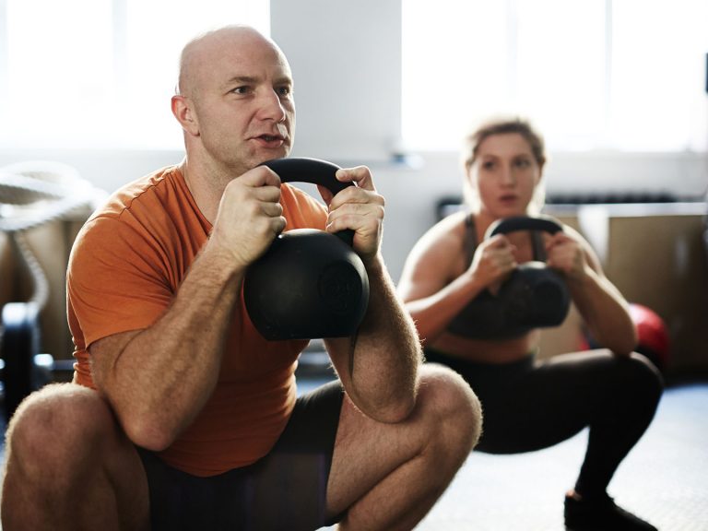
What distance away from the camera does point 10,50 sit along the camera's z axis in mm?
4305

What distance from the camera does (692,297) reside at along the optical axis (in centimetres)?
423

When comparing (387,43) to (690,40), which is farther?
(690,40)

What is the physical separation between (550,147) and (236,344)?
12.6 feet

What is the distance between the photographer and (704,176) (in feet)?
16.6

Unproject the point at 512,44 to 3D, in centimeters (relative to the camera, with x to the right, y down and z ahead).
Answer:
(92, -128, 486)

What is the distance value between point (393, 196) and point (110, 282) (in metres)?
3.32

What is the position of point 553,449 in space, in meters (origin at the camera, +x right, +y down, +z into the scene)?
(0.69, 0.64, 2.88)

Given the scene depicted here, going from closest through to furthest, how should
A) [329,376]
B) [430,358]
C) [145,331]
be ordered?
[145,331] < [430,358] < [329,376]

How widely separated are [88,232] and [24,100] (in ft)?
11.1

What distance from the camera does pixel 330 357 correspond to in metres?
1.52

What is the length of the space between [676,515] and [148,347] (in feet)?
4.97

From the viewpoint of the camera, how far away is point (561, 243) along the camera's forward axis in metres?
1.91

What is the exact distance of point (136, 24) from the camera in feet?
14.6

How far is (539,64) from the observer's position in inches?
197

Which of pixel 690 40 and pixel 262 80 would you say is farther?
pixel 690 40

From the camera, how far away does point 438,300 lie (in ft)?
6.30

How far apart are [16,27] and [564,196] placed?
3.10 metres

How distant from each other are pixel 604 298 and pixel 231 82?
102 cm

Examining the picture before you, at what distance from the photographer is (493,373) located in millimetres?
2008

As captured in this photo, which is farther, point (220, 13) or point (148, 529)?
point (220, 13)

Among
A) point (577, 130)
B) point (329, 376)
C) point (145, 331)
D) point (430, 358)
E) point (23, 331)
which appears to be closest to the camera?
point (145, 331)

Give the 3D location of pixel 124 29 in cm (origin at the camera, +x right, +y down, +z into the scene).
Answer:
(-119, -123, 440)
